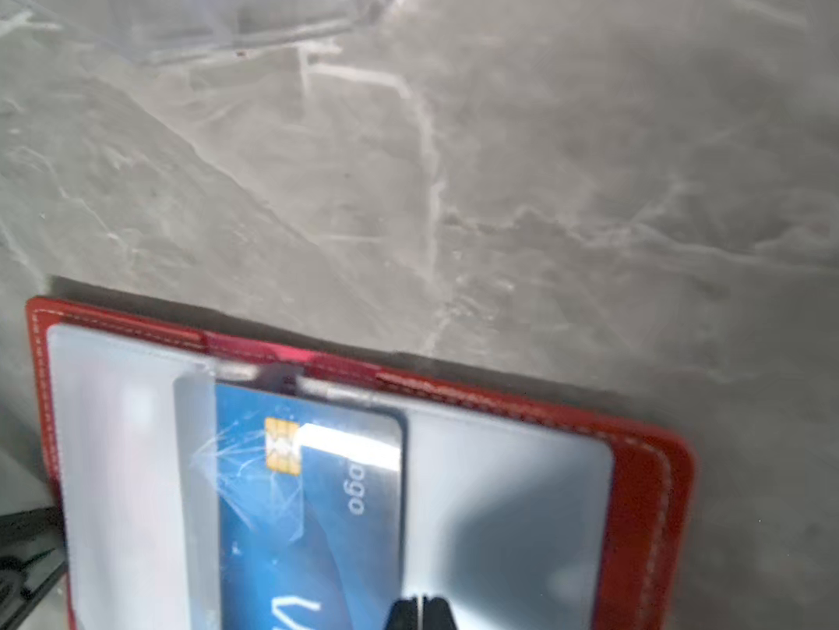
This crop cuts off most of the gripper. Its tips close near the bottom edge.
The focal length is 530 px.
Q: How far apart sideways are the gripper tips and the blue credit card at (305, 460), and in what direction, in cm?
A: 2.1 centimeters left.
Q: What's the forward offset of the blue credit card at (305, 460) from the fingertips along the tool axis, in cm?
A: 2.6 centimeters.
